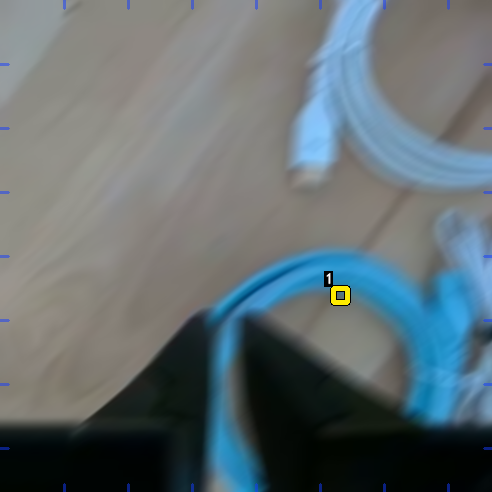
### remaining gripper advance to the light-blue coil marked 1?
11.3 cm

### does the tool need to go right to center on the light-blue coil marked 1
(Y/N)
Y

